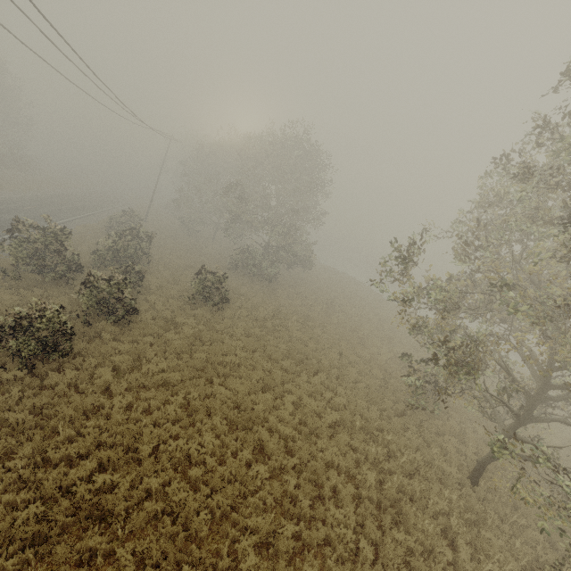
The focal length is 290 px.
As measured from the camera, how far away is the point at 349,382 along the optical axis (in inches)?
604

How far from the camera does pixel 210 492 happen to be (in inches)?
309

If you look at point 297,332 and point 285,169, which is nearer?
point 297,332

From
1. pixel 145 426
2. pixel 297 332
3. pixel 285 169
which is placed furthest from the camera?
pixel 285 169

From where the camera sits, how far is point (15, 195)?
32.1 metres

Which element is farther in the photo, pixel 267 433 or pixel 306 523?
pixel 267 433

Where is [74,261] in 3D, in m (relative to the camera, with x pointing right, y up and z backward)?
(-12.03, 1.35, -16.28)

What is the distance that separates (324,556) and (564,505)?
19.5 ft

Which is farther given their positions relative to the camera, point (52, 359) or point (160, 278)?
point (160, 278)

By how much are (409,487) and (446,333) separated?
7.00 metres

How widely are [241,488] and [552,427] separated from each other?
1945 centimetres

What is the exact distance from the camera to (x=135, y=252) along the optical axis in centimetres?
2048

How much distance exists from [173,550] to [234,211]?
78.0 feet

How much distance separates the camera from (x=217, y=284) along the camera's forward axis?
752 inches

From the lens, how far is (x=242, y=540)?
23.6ft

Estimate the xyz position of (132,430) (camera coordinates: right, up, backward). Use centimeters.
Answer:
(-467, -442, -871)

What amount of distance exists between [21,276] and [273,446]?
621 inches

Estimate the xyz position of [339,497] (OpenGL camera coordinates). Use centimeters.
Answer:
(172, -674, -908)

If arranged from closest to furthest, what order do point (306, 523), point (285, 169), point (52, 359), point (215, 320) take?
point (306, 523) < point (52, 359) < point (215, 320) < point (285, 169)

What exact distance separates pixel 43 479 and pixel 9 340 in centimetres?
502

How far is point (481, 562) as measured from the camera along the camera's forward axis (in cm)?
796

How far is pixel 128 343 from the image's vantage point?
13086 millimetres
